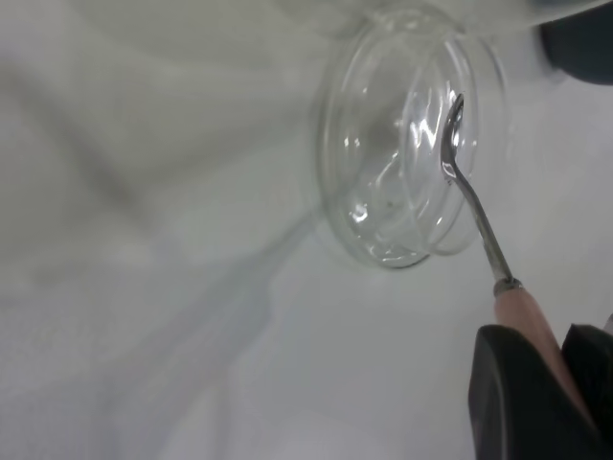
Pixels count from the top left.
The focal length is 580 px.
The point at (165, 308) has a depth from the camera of 0.147 meters.
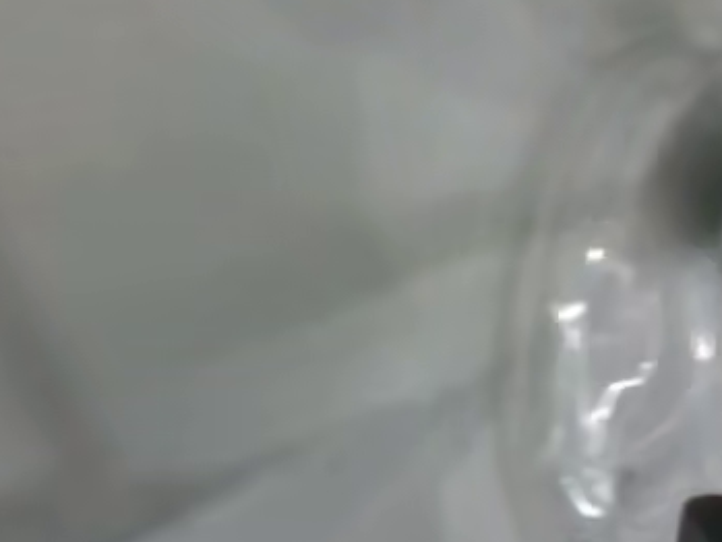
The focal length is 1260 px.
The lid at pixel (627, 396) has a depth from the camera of 0.190 meters.
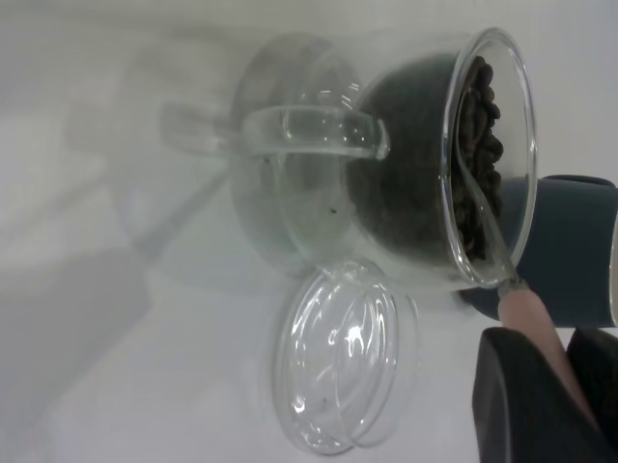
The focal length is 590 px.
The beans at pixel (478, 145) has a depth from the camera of 0.217 meters.
